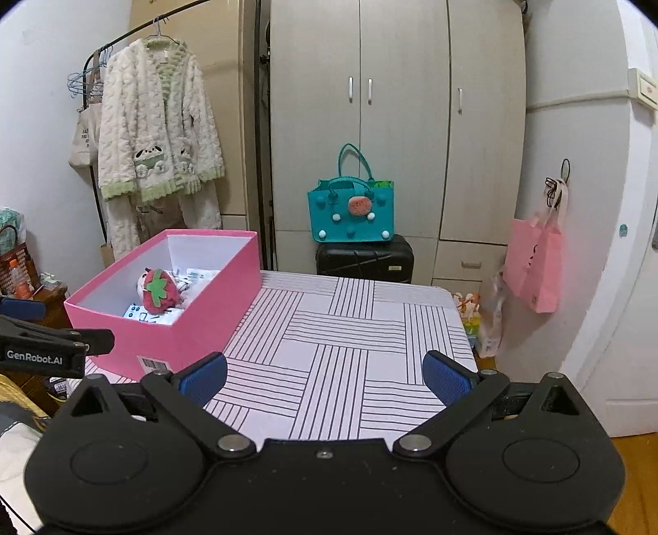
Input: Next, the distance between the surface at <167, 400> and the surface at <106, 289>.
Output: 0.438 m.
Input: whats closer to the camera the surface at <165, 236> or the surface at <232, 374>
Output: The surface at <232, 374>.
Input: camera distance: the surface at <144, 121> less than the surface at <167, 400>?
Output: No.
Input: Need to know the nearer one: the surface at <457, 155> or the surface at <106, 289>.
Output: The surface at <106, 289>.
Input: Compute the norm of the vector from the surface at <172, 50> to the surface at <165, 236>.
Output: 0.903 m.
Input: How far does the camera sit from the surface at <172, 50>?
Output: 0.813 m.
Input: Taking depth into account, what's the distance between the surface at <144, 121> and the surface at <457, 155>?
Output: 1.177 m.
